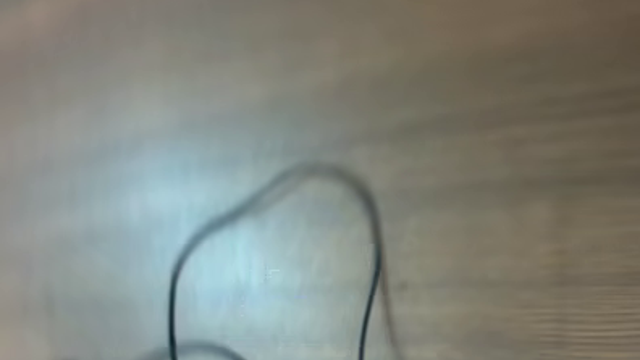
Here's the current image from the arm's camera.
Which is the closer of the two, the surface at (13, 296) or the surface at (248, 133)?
the surface at (248, 133)
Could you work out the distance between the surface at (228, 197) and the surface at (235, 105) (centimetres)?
7cm
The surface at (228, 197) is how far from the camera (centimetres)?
42cm
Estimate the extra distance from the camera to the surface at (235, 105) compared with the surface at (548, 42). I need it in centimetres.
10cm
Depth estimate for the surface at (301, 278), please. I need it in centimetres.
38cm
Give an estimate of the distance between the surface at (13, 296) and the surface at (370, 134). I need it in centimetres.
39cm
